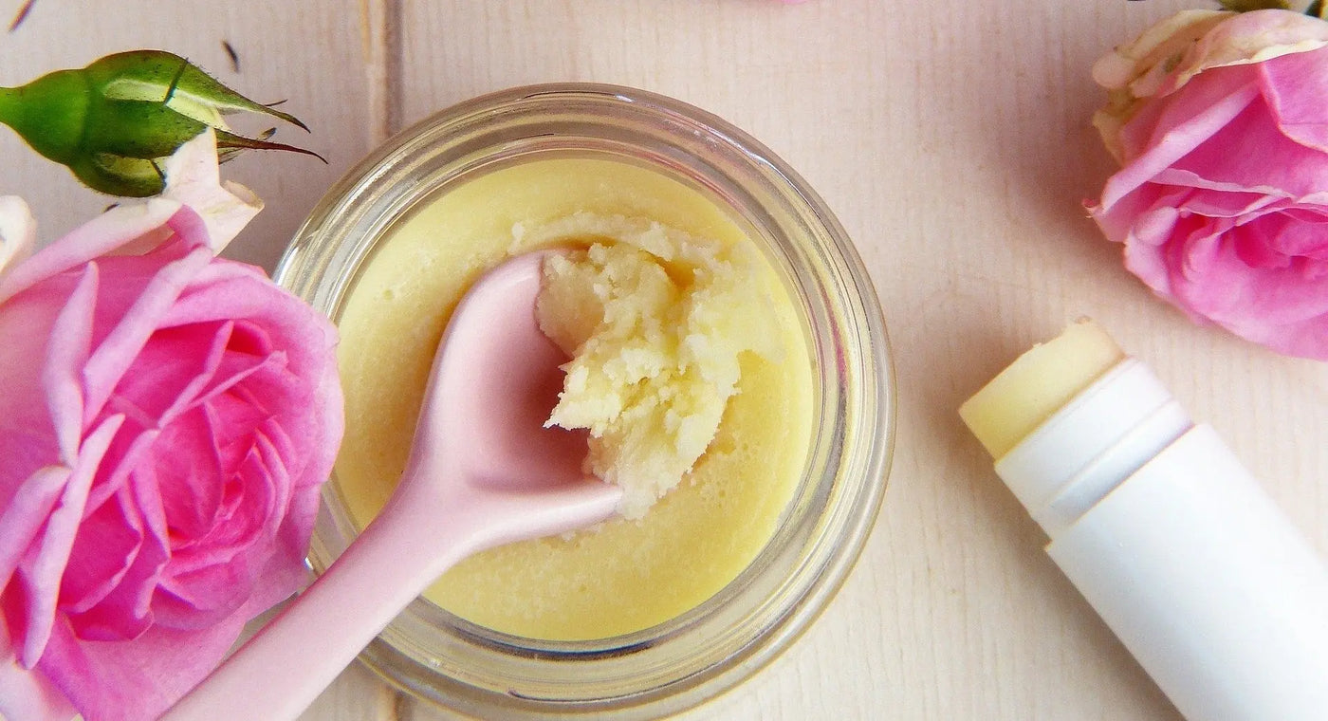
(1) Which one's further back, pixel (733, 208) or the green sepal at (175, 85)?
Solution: Pixel (733, 208)
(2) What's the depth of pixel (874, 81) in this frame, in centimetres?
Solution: 16.2 cm
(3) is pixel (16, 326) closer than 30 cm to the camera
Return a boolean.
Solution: True
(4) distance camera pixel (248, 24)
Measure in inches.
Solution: 6.2 in
